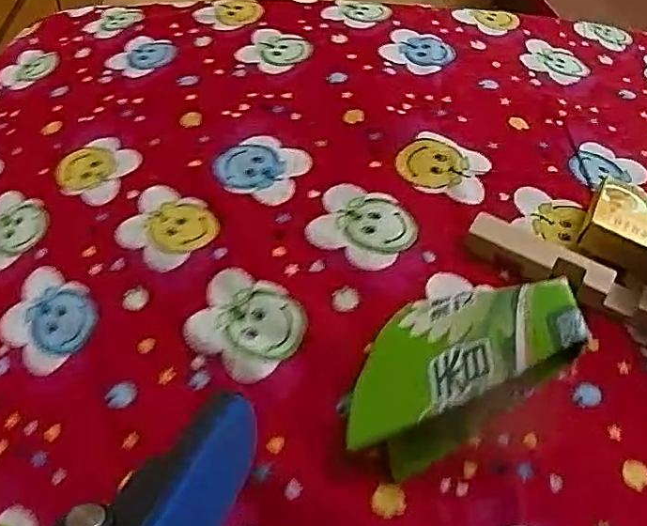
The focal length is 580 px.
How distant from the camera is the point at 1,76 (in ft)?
0.94

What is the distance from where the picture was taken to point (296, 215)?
0.695 ft

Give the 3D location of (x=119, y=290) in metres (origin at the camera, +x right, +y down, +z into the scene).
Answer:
(-0.072, 0.010, 0.195)

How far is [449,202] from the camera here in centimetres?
21.3

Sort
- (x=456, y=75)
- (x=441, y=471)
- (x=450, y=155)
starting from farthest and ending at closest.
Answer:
(x=456, y=75) → (x=450, y=155) → (x=441, y=471)

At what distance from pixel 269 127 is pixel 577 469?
181mm

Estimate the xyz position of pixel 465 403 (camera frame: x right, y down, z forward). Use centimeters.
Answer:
(3.2, 3.3, 13.1)

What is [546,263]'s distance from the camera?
0.18 metres

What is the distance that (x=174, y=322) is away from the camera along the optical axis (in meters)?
0.19

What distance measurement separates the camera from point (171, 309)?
189 millimetres

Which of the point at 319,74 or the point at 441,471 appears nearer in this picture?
the point at 441,471

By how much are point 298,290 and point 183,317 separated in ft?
0.13

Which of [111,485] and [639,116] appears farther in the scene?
[639,116]

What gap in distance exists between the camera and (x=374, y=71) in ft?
0.87

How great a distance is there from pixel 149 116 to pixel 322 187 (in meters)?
0.10

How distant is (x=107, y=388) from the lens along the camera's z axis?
172 mm

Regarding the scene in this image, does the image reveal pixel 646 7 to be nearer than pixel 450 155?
No

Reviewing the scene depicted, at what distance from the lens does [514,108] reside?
24.9 cm

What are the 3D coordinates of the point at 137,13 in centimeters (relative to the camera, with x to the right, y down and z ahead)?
(-12.1, -14.6, 31.8)

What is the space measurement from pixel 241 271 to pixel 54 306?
0.232 ft

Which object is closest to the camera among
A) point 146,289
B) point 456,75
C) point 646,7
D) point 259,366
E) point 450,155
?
point 259,366

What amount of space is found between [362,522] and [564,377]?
0.255ft

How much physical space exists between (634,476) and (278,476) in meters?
0.10
